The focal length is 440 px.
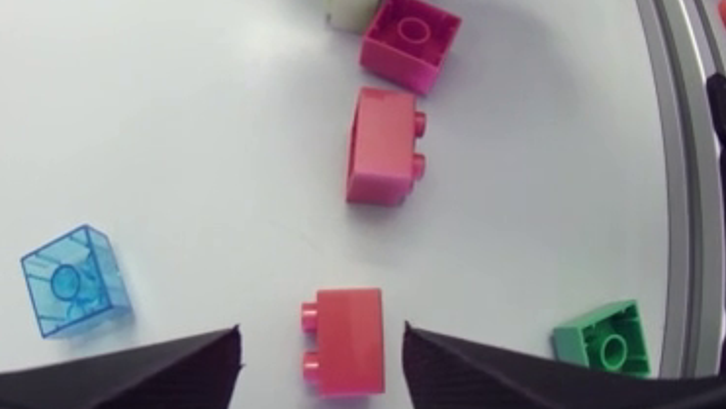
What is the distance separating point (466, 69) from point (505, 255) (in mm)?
84

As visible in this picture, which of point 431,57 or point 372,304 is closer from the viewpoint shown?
point 372,304

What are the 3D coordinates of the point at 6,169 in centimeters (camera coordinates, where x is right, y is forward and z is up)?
(-16.0, 15.3, 1.8)

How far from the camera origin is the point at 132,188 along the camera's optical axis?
0.16 meters

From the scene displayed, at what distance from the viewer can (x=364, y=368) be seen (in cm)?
12.3

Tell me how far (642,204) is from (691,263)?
3.8 cm

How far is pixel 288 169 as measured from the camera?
16.8cm

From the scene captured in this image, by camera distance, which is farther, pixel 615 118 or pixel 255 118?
pixel 615 118

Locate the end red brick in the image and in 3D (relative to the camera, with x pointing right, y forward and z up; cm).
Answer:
[343, 337], at (-0.5, 12.4, -3.8)

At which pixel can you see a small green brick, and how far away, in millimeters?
[603,337], 145 millimeters

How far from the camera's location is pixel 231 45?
0.595ft

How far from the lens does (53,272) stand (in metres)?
0.13

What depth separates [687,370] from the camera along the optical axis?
14.8 cm

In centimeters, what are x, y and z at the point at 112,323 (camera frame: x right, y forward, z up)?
(-9.4, 14.4, -4.5)

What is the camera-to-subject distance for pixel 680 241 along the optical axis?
174 mm

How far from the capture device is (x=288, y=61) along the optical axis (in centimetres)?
18.2

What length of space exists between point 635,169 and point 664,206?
0.03 m

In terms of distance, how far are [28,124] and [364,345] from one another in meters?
0.18

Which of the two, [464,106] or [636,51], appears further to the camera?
[636,51]
